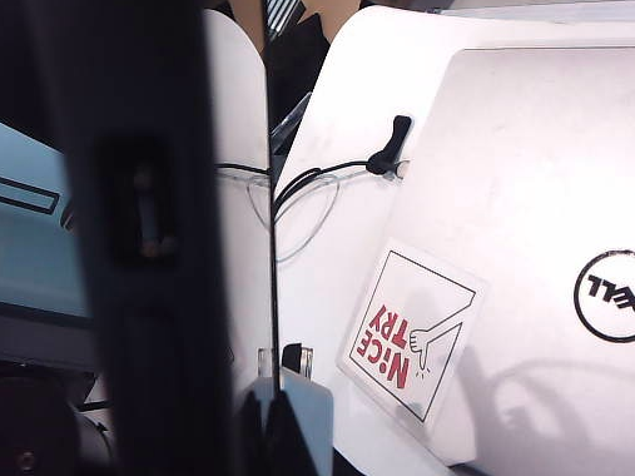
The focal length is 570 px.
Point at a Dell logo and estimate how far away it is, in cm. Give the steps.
Position in the image: (621, 287)
Opposite edges: (620, 251), (620, 341)
Span in pixels = 341 - 251 = 90 px
Real span ≈ 3.8 cm
Depth = focal length * real span / span in pixels = 570 * 3.8 / 90 = 24.1 cm
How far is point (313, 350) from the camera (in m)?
0.43
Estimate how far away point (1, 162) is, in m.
3.08
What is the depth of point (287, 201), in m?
0.54
